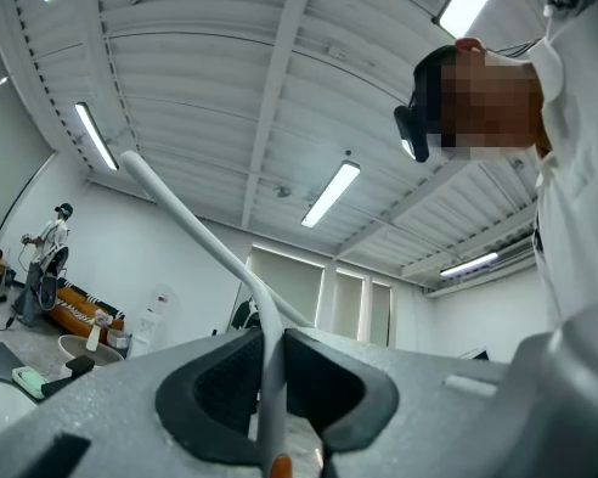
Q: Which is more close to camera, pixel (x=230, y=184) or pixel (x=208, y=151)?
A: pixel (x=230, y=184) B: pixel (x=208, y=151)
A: B
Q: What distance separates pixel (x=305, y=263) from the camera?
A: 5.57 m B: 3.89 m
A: B
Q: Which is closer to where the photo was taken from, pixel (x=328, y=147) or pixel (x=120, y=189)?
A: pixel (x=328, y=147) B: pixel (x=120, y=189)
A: A
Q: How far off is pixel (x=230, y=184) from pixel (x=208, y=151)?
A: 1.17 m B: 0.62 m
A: B
